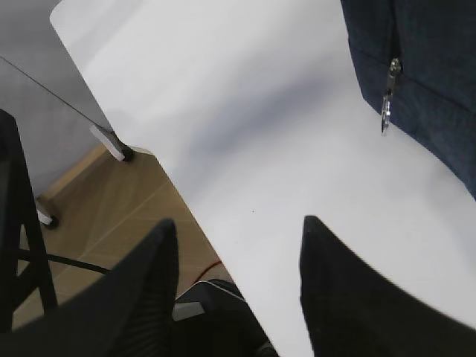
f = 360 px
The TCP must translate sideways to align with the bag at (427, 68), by 10.1 cm to the right.
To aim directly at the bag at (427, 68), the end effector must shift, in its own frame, up.
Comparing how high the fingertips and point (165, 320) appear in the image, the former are higher.
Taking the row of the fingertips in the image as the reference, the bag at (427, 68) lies above it.
